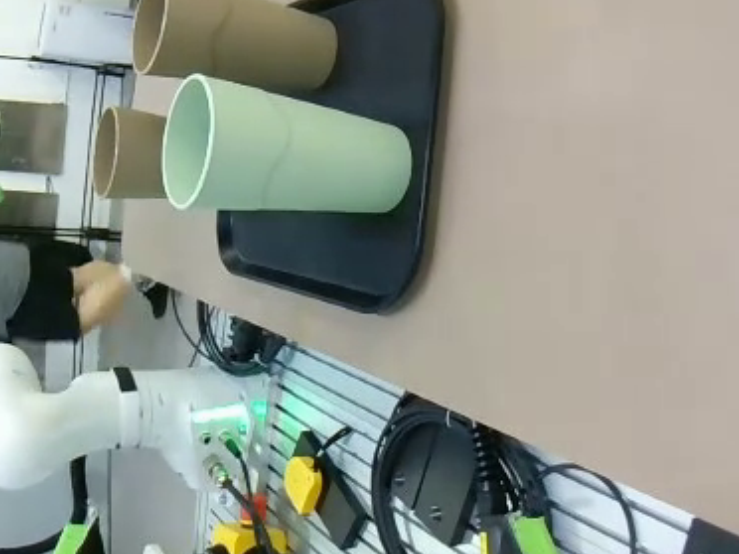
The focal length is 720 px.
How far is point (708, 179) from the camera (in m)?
0.30
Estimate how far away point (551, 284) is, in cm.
38.9
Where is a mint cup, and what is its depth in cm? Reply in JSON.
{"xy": [245, 149], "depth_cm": 42.3}
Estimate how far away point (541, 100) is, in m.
0.39
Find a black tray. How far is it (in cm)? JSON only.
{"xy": [354, 263], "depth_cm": 56.0}
